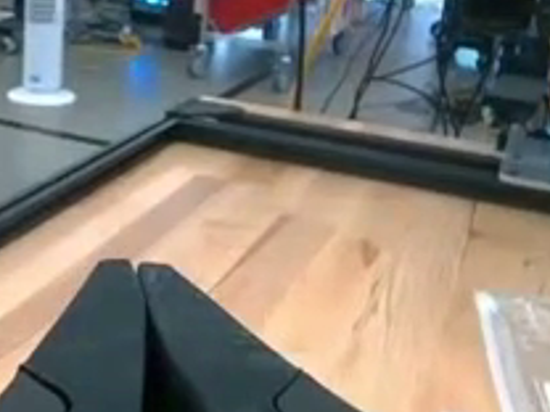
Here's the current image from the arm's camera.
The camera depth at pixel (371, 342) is 46.7 cm.
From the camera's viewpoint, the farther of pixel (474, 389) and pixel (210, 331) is pixel (474, 389).
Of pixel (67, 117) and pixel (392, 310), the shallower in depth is pixel (392, 310).
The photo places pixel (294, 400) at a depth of 7.1 cm.
